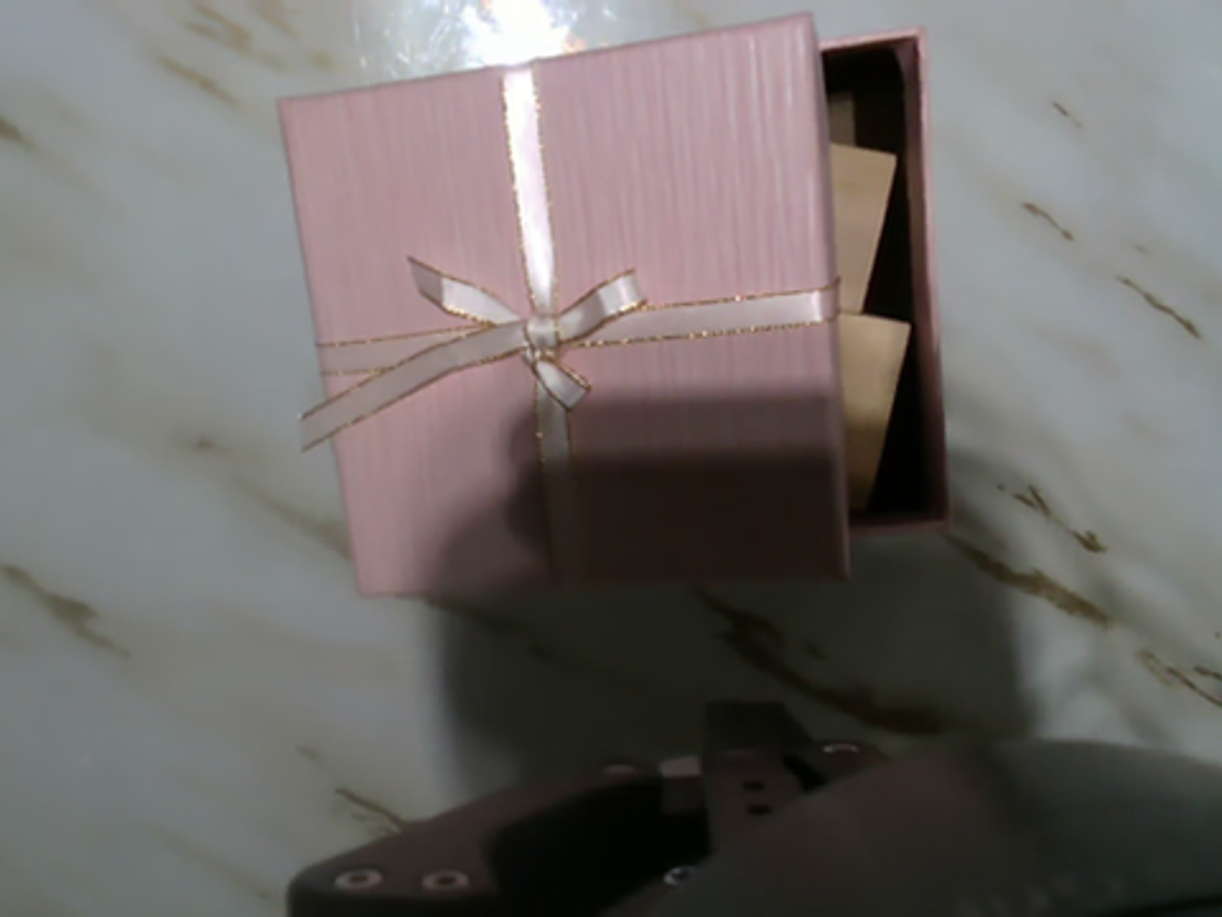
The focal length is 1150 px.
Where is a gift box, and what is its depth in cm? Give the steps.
Position in the image: (566, 207)
Edge pixels: (550, 59), (587, 579)
Apparent size = sqrt((587 - 550)^2 + (579 - 59)^2) = 521 px
Physical size ≈ 14.6 cm
Distance from the camera = focal length * physical size / apparent size = 1150 * 14.6 / 521 = 32.2 cm
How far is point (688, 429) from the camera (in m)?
0.323
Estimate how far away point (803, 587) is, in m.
0.430
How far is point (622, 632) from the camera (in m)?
0.432
